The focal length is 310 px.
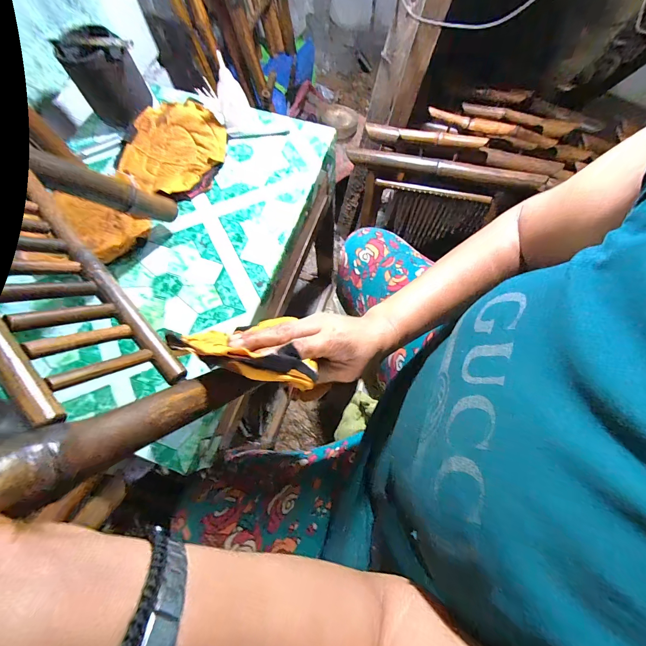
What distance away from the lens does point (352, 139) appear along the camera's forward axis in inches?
34.69

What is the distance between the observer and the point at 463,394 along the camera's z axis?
22.6cm

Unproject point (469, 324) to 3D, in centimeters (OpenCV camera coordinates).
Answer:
(12.2, 0.1, 25.9)

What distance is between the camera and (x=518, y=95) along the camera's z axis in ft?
2.09

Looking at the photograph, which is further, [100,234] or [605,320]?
[100,234]

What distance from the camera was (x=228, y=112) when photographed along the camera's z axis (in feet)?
1.63

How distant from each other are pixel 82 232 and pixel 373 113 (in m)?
0.60

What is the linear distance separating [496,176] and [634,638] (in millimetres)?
643

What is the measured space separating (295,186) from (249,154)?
0.331ft

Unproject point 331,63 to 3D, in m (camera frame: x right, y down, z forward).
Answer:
(0.033, -1.042, 1.253)

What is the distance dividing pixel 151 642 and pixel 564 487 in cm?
17.7

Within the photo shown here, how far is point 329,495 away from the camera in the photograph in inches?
15.73

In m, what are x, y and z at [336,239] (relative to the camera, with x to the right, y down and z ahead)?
(0.047, -0.298, 1.108)

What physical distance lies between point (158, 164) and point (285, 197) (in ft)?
0.67

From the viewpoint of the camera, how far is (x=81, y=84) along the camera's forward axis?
460 mm

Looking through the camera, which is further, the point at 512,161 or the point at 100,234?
the point at 512,161

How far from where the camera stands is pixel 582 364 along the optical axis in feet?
0.55

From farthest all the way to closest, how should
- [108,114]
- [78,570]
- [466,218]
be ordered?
[466,218], [108,114], [78,570]

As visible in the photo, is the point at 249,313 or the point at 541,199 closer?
the point at 541,199

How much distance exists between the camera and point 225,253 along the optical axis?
435 mm

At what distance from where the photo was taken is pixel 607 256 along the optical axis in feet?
0.61

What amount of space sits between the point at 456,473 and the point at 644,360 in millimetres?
113

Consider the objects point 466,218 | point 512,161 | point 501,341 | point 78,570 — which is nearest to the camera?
point 78,570
